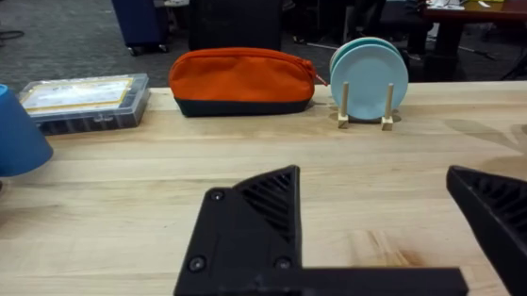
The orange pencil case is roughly 0.107 m across.
